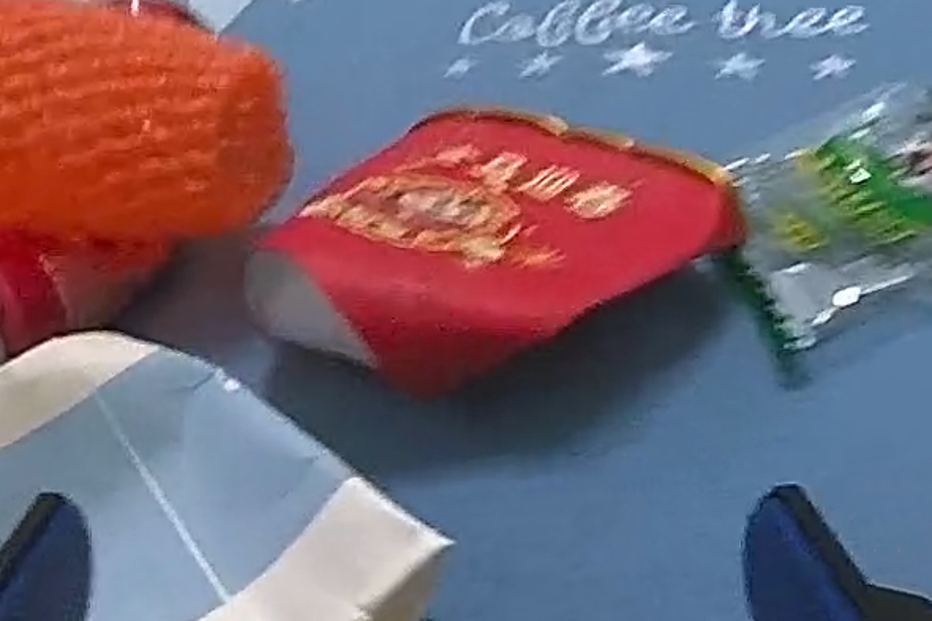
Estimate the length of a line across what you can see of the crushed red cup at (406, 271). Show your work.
Actual size ~ 8.8 cm
Edges: (278, 339), (646, 147)
Size in pixels = sqrt((646 - 278)**2 + (339 - 147)**2) = 415 px
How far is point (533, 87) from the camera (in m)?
0.28
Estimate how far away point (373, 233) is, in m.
0.18
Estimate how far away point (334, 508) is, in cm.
14.9
